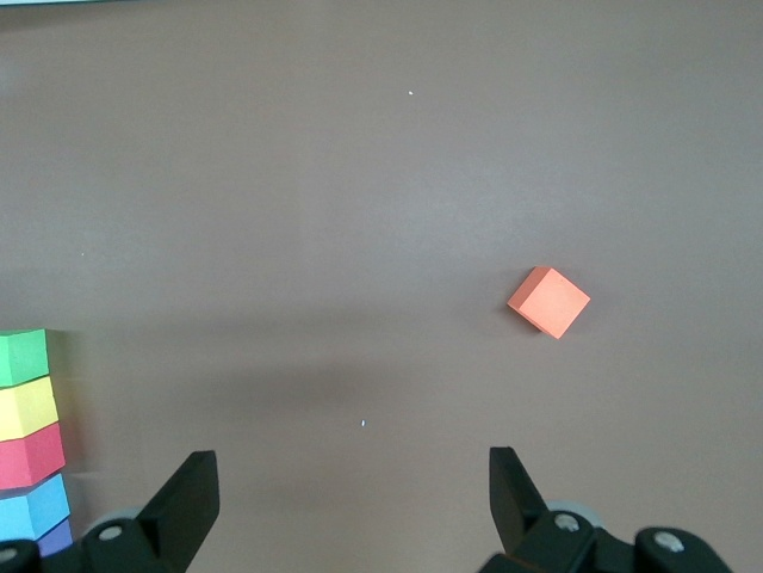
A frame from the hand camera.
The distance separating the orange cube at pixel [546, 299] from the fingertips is 0.420 m.
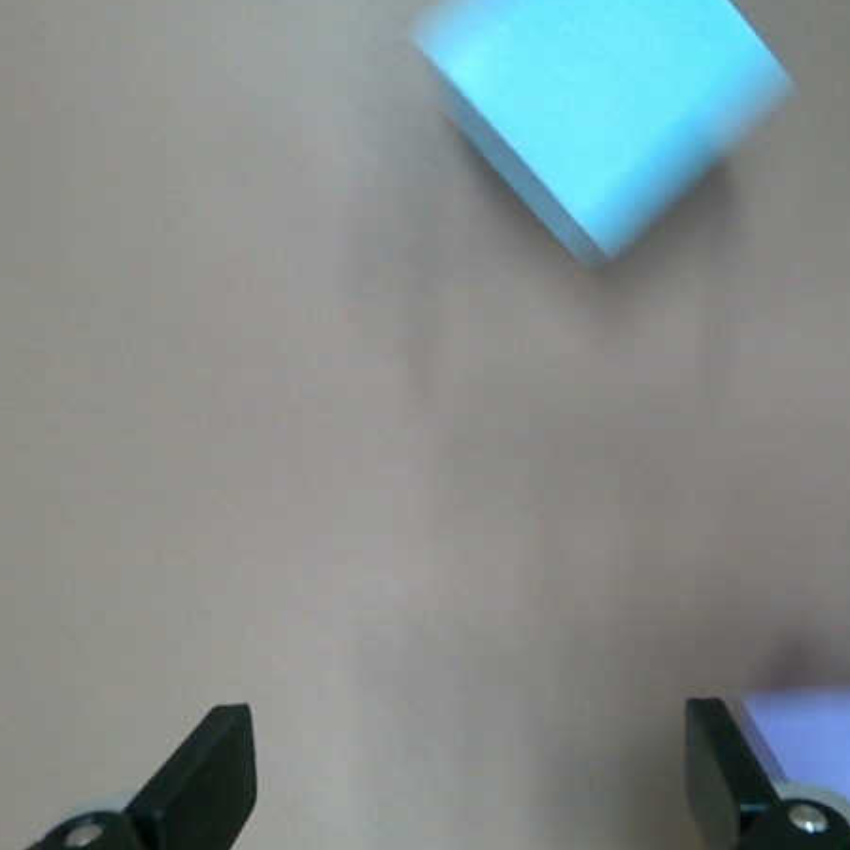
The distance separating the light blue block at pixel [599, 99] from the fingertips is 0.144 m.
